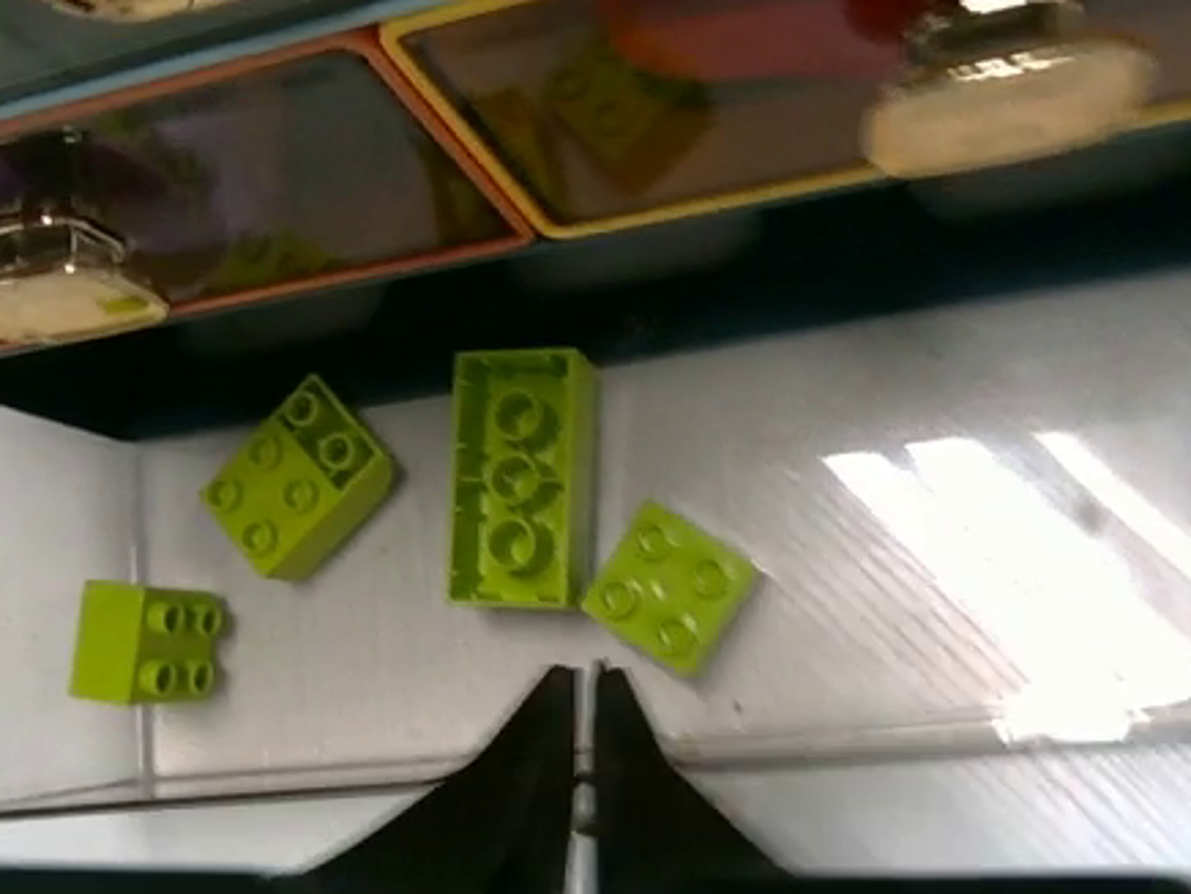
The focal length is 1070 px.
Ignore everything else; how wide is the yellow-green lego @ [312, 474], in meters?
0.047 m
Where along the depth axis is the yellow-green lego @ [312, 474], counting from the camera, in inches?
11.3 in
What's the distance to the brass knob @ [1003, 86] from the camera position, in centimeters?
15.0 cm
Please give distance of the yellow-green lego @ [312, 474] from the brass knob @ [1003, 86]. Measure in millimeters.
199 mm
